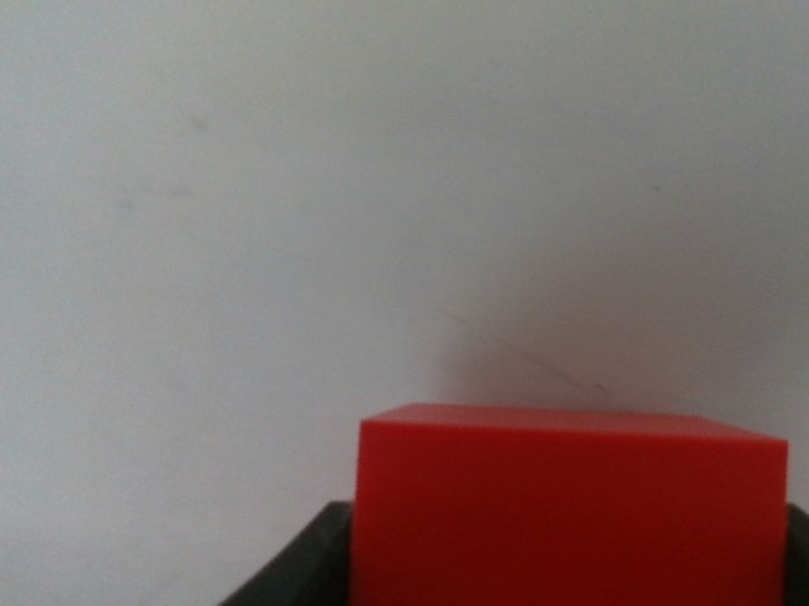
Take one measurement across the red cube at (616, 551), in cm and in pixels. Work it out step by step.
True size ≈ 5.2 cm
Edges: (353, 540), (784, 558)
Apparent size = √((784 - 353)² + (558 - 540)²) = 431 px
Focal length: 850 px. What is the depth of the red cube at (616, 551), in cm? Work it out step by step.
Distance = focal length × true size / apparent size = 850 × 5.2 / 431 = 10.3 cm
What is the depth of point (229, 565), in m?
0.154
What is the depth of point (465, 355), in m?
0.152
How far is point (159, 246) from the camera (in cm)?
15.7
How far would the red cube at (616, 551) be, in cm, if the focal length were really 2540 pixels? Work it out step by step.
Distance = focal length × true size / apparent size = 2540 × 5.2 / 431 = 30.6 cm
